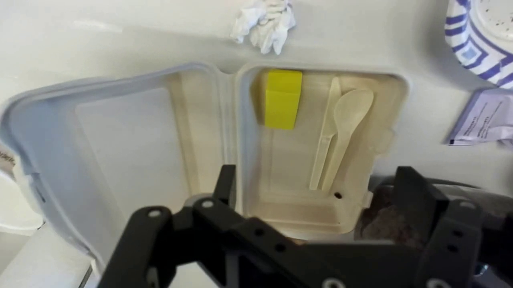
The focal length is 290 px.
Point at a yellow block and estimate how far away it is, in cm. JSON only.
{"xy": [282, 104], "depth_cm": 27.1}
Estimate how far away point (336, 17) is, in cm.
23.6
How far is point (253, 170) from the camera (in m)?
0.347
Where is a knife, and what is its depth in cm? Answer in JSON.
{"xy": [328, 130], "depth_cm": 29.6}
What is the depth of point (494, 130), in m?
0.289
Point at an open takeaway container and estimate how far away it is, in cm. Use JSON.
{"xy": [284, 168], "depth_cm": 34.8}
